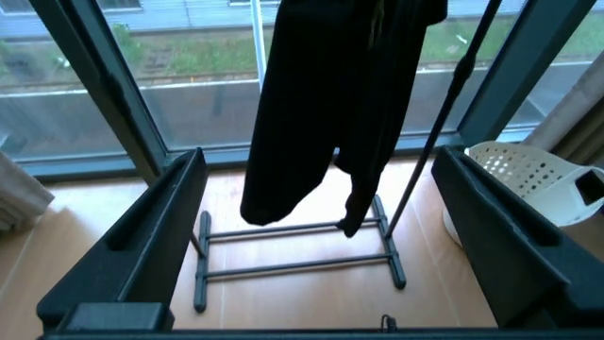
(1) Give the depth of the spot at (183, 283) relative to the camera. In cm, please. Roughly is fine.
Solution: About 118 cm
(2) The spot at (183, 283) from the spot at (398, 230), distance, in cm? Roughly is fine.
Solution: About 91 cm
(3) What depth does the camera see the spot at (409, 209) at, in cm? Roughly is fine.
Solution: About 139 cm
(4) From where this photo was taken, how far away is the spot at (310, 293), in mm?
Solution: About 1153 mm
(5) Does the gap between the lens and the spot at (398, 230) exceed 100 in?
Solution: Nope
